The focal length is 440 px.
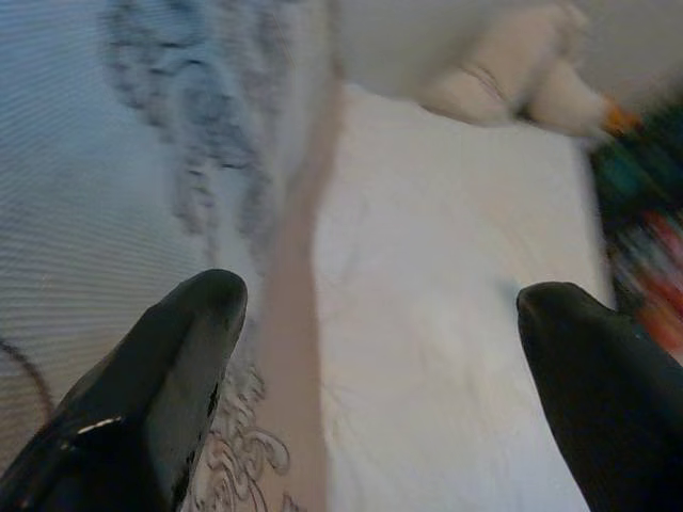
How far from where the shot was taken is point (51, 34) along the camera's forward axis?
0.102 meters

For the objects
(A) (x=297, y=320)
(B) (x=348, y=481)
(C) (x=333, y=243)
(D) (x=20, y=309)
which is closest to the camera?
(D) (x=20, y=309)

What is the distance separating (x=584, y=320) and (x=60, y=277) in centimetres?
11.4

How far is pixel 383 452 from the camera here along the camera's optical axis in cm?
31.0

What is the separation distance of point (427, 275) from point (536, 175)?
19.13 inches

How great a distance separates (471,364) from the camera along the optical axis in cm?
39.9

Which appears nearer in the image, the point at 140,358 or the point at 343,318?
the point at 140,358

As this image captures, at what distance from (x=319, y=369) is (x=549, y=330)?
0.292 meters

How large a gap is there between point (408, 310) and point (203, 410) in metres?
0.380

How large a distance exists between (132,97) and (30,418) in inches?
3.62

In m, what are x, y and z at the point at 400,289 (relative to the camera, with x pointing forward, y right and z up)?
(0.474, 0.059, -0.037)

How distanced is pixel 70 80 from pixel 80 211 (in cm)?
3.2

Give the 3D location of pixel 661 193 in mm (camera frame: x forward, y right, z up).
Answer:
(892, 646, 127)

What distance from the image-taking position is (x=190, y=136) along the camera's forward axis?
173mm

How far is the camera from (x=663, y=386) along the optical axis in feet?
0.202

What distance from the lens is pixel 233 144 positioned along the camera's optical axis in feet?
0.739

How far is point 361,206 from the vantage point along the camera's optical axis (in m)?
0.628

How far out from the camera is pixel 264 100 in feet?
1.034

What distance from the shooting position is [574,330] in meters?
0.079

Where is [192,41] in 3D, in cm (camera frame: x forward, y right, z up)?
(17.2, -6.1, 8.5)

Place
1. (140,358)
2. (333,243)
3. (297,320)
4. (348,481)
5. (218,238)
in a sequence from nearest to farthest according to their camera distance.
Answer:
(140,358), (218,238), (348,481), (297,320), (333,243)

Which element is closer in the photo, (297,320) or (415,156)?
(297,320)

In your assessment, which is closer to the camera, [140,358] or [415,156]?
[140,358]
